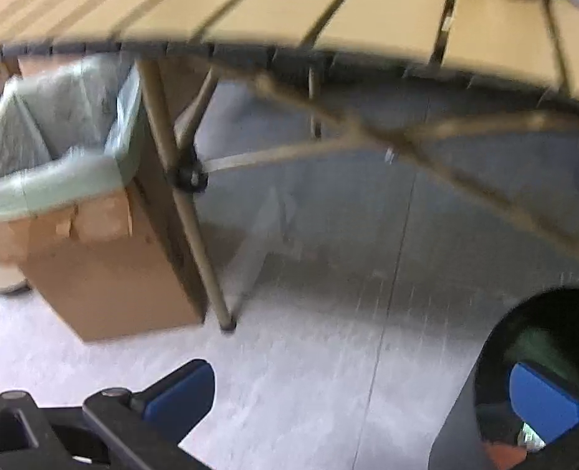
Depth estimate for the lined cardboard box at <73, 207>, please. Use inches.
17.4 inches, roughly.

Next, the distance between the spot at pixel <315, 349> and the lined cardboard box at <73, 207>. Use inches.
Approximately 14.7 inches.

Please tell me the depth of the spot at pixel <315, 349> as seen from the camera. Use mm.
The spot at pixel <315, 349> sits about 636 millimeters away.

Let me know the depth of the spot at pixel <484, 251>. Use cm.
Roughly 71.1 centimeters.

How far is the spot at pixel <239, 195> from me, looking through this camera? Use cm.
84.0 centimeters from the camera.

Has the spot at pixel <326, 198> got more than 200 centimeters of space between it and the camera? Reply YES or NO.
NO

